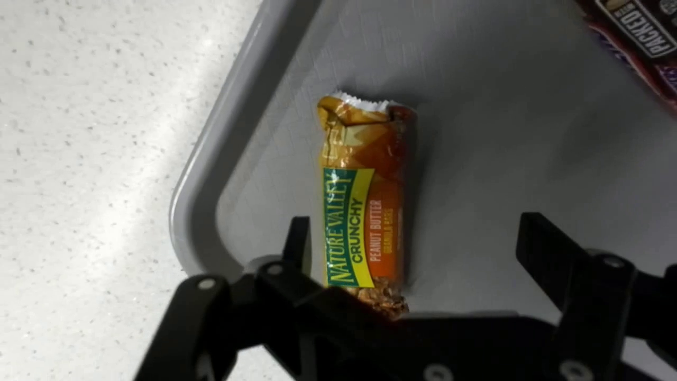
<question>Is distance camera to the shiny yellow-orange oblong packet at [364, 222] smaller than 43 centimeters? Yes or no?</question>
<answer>yes</answer>
